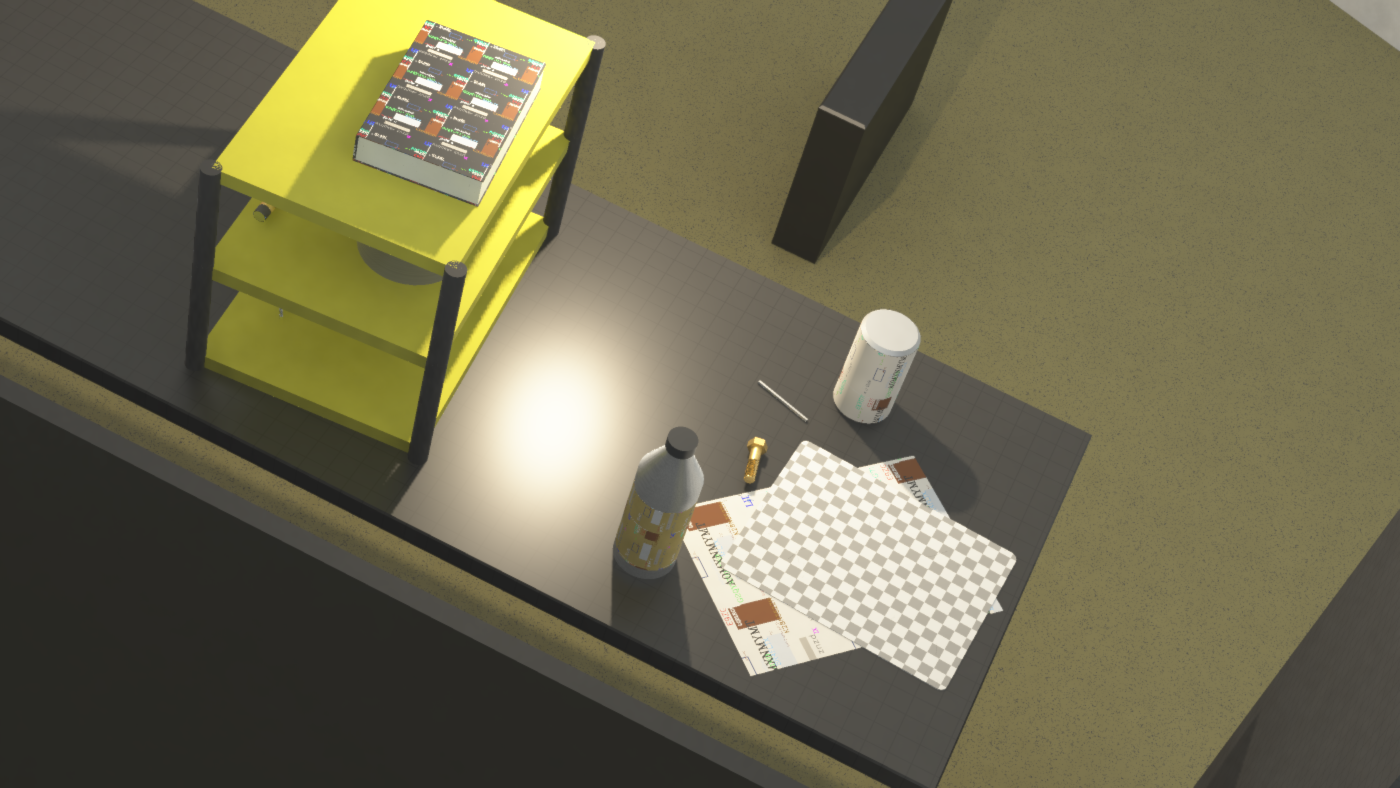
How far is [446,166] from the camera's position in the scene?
2.178 metres

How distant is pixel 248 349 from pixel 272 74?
0.437 m

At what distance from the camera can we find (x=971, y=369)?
3.625 m

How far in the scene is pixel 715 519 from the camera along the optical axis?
7.835 feet

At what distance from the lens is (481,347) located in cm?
246.9

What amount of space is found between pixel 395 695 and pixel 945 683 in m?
0.604

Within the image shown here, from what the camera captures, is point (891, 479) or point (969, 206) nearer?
point (891, 479)

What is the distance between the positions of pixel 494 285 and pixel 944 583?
58.4 centimetres

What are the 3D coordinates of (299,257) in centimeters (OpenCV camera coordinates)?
(-39.9, -13.6, 229.1)

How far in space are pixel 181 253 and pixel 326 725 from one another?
0.631 metres

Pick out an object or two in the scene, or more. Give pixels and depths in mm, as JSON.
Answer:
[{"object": "book", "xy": [449, 113], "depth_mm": 2225}, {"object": "bolt", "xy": [754, 458], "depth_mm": 2433}]

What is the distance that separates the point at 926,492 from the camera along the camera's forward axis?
2.475 meters

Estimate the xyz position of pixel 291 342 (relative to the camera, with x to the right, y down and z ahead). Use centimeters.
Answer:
(-42.5, -5.4, 239.4)

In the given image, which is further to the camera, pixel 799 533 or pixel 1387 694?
pixel 799 533

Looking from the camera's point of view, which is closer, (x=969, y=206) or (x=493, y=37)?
(x=493, y=37)

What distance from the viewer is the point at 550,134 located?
8.148ft

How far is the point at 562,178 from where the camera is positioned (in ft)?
8.286

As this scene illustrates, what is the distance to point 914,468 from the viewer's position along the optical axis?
8.181 ft
